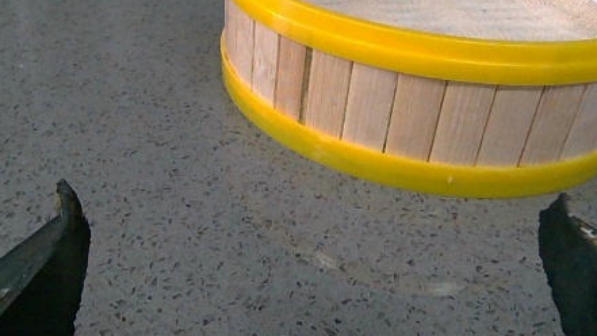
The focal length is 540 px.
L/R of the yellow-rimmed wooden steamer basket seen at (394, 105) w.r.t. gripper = right
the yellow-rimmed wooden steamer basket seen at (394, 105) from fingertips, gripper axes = 41 mm right / 30 mm down / 100 mm forward
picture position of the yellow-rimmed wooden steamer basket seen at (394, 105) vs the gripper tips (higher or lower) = higher
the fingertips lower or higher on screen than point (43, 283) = higher
